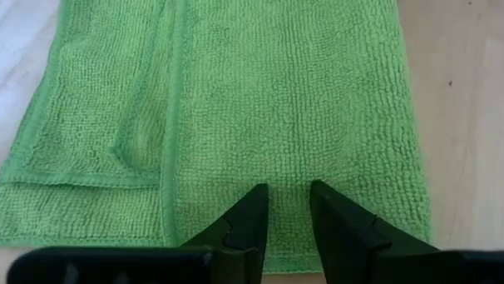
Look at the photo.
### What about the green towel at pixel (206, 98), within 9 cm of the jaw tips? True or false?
True.

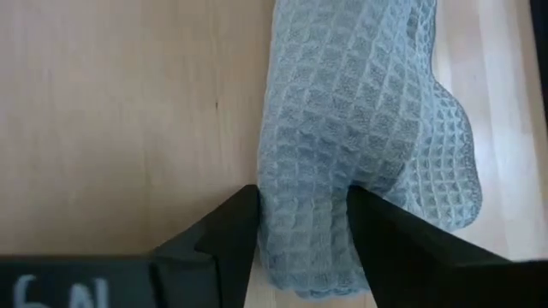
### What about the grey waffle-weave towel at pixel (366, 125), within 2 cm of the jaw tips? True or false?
False.

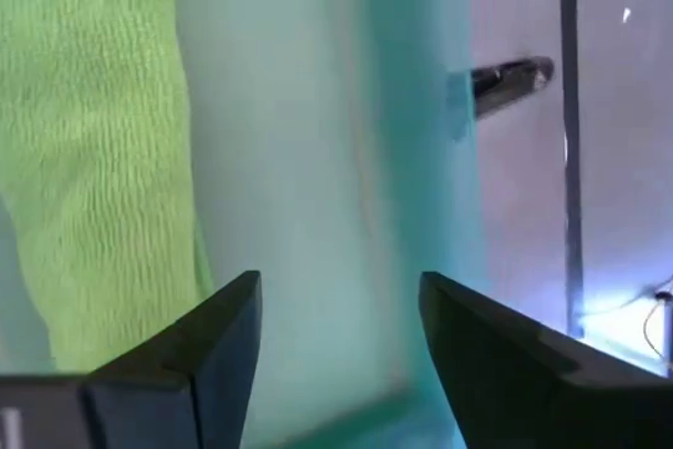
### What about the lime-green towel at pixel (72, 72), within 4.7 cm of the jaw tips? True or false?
False.

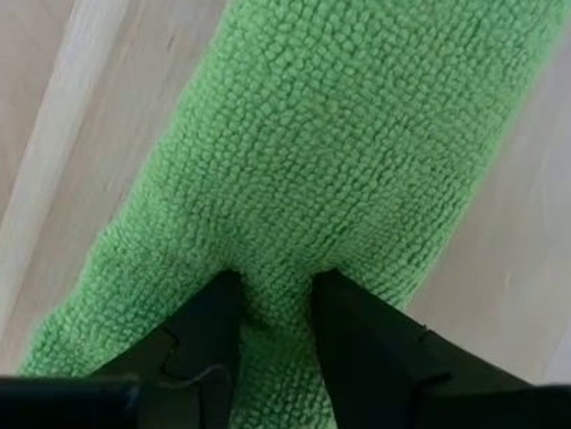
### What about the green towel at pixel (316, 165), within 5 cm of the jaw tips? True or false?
True.

